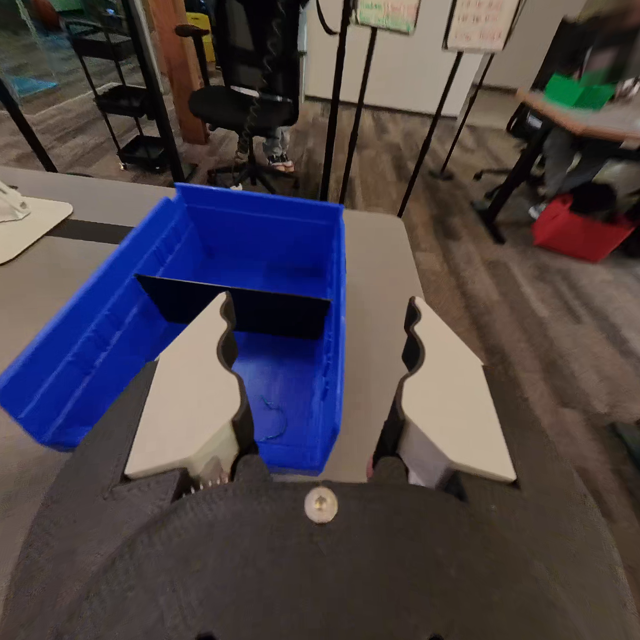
**which one closer to camera, the spot at column 197, row 202 or the spot at column 66, row 137? Tell me briefly.**
The spot at column 197, row 202, I think.

**Camera-to-spot at column 151, row 46 range? Answer in a sentence.**
The camera is 3.06 meters from the spot at column 151, row 46.

**how about the spot at column 180, row 454, is it farther than 0.09 meters from the camera
Yes or no?**
no

**Could you figure out which of the spot at column 248, row 120 and the spot at column 87, row 4 is farther away? Answer in a sentence.**
The spot at column 87, row 4 is further.

**Let me know the depth of the spot at column 531, row 344. Tell me briefly.**
Looks like 1.36 meters.

**How far do you reckon the spot at column 197, row 202 is from the spot at column 87, row 4? Tell me briefly.**
Close to 6.62 meters.

**What distance separates the spot at column 531, row 344 from the spot at column 66, row 137? Tell me briefly.**
About 3.64 meters apart.

